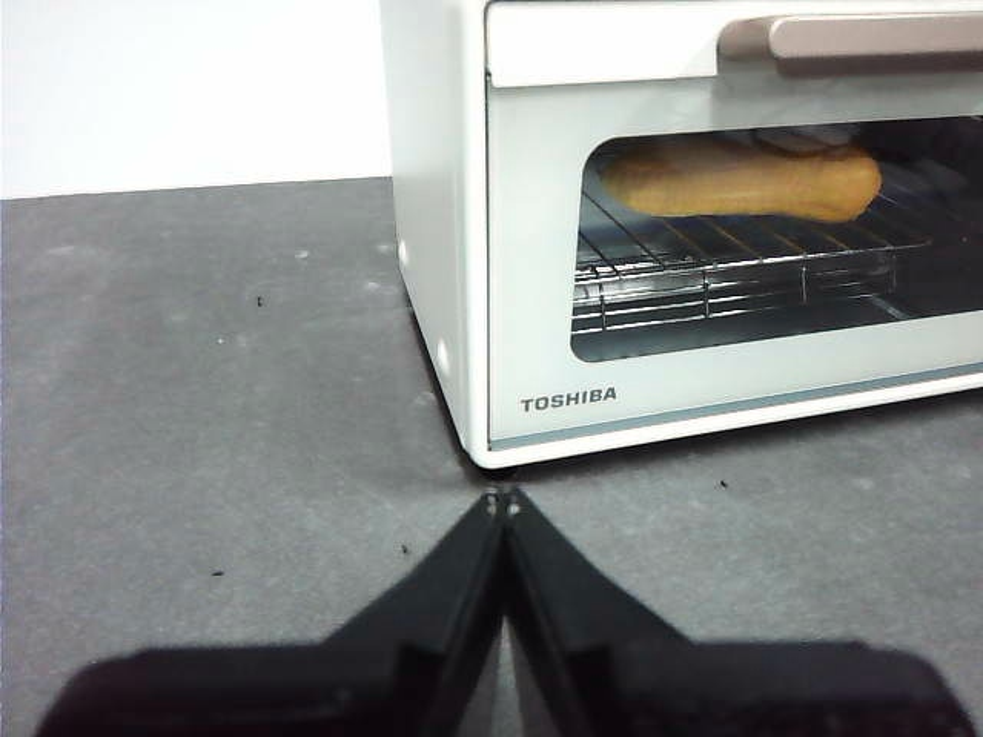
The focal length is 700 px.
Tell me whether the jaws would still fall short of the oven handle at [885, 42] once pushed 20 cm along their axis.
No
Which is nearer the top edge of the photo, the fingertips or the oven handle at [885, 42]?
The oven handle at [885, 42]
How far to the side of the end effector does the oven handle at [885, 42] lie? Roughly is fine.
5 in to the right
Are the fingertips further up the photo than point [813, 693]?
Yes
